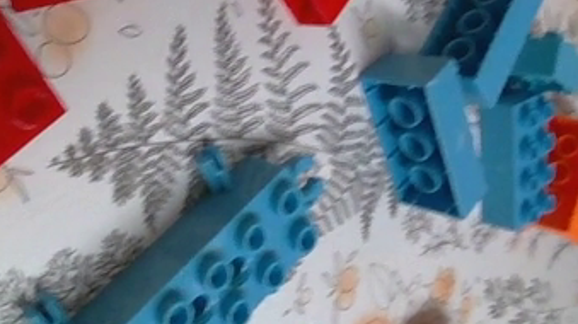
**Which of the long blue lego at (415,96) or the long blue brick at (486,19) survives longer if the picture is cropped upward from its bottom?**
the long blue brick

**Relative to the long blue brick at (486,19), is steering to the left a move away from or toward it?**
away from

